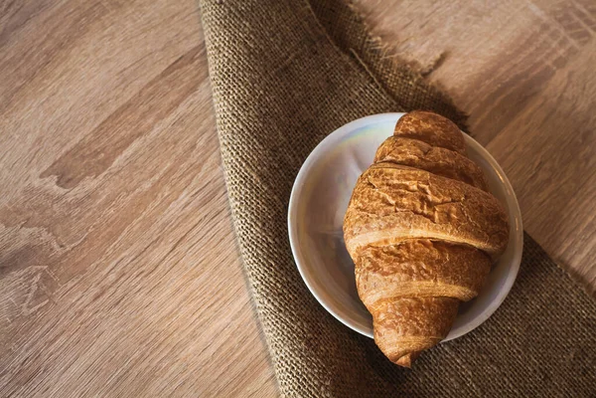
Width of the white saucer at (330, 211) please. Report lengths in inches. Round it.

6 in

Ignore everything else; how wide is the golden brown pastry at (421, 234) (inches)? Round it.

4 in

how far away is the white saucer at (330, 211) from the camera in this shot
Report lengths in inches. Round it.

21 in

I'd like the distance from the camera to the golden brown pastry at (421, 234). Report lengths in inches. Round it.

19 in

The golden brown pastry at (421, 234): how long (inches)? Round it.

6 in

